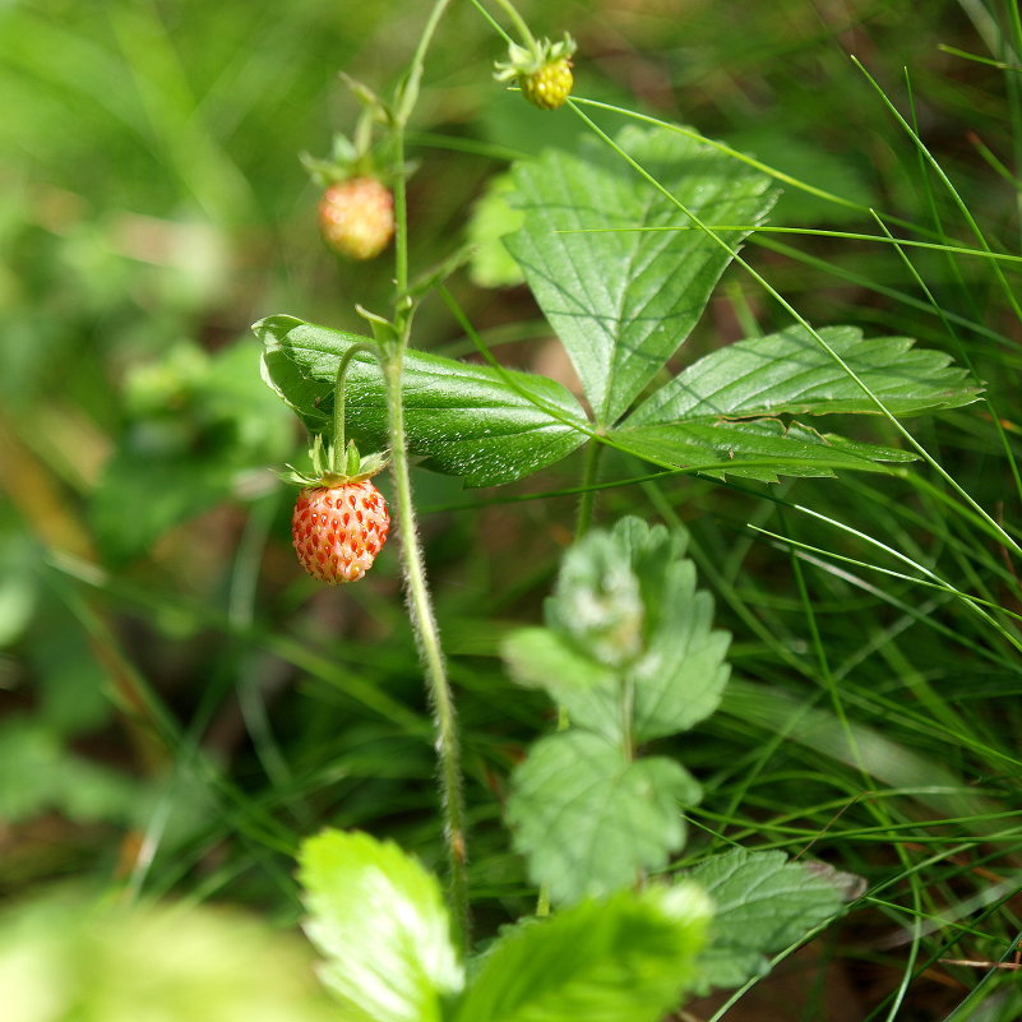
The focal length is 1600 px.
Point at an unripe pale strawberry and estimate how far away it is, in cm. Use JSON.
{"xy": [340, 530], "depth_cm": 15.8}
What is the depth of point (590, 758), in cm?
13.8
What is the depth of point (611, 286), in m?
0.178
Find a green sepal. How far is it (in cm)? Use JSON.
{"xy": [346, 463], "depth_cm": 16.1}
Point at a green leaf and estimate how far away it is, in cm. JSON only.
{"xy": [807, 380], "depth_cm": 16.9}
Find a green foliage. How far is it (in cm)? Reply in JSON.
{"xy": [628, 337], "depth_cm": 17.4}
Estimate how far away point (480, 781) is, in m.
0.193
